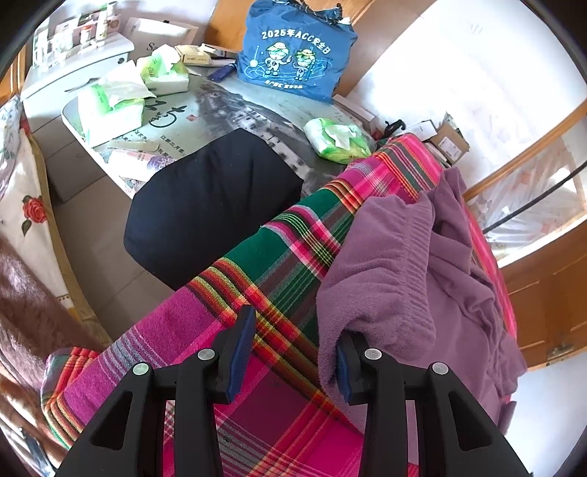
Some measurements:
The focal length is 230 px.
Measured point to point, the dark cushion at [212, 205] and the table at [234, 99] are 12.0 in apart.
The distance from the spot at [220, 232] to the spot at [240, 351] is 7.4 in.
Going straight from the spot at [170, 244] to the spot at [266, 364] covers 6.8 in.
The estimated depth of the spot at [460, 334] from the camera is 8.0 in.
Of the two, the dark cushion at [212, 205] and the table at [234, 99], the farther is the table.
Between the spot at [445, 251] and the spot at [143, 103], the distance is 17.5 in.
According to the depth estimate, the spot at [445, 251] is 7.6 in from the camera.
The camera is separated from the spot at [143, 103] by 9.0 in.
